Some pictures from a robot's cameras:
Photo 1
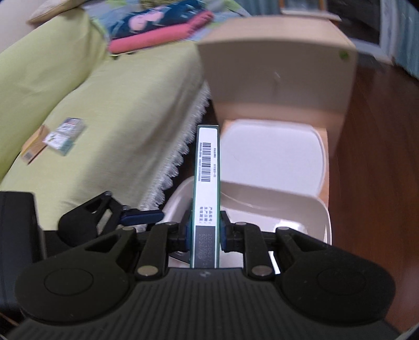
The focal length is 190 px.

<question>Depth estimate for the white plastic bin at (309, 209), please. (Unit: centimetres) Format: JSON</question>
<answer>{"value_cm": 30.9}</answer>
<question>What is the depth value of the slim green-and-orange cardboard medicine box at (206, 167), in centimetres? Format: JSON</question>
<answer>{"value_cm": 13.7}</answer>
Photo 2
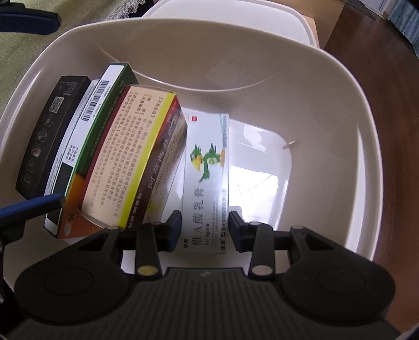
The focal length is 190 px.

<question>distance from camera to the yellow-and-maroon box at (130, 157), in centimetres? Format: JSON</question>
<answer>{"value_cm": 12.1}</answer>
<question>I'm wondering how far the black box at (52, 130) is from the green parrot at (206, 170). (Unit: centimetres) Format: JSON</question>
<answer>{"value_cm": 13.9}</answer>
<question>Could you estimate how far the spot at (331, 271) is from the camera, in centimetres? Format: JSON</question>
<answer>{"value_cm": 4.7}</answer>
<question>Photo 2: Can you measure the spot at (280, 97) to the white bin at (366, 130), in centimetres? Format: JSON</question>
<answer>{"value_cm": 8.6}</answer>
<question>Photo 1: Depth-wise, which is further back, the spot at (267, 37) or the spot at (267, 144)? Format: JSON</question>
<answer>{"value": "spot at (267, 144)"}</answer>
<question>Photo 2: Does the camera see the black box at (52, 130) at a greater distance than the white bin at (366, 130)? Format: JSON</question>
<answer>{"value": true}</answer>
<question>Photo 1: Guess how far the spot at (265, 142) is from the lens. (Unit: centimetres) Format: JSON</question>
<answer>{"value_cm": 52.5}</answer>
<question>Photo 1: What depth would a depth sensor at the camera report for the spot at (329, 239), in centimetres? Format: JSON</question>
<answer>{"value_cm": 24.3}</answer>
